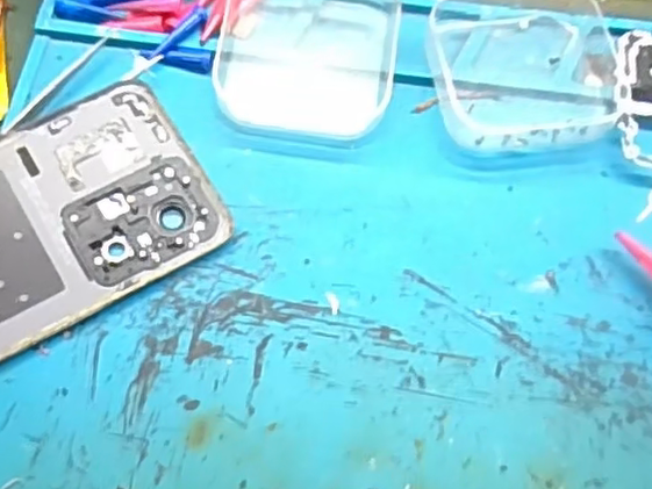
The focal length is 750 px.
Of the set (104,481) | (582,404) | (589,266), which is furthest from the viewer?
(589,266)

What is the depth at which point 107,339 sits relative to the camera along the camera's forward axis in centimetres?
22.9

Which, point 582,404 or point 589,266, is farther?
point 589,266

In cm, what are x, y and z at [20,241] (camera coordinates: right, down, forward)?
(-10.0, -0.1, 23.6)

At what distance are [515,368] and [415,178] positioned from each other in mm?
74

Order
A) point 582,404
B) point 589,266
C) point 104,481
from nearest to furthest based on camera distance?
point 104,481
point 582,404
point 589,266

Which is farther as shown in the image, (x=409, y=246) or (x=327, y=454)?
(x=409, y=246)

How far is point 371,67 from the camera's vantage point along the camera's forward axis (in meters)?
0.288

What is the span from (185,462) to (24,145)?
4.75 inches

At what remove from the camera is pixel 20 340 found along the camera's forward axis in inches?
8.79

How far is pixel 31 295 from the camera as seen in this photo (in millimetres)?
229

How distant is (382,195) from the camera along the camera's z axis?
0.858 feet

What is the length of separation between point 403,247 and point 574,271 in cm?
5.7

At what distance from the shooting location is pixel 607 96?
0.928 ft

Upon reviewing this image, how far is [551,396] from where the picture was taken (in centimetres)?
23.5

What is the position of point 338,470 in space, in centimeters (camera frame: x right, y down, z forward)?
(0.4, 6.7, 21.7)

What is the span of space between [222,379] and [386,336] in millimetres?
54

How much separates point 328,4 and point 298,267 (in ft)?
0.369

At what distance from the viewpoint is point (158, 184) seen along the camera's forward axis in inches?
9.90

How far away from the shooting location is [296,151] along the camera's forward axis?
26.9 centimetres

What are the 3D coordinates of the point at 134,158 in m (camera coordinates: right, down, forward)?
(-0.066, -0.029, 0.253)

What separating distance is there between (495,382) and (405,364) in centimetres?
2.8

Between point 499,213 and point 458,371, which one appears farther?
point 499,213
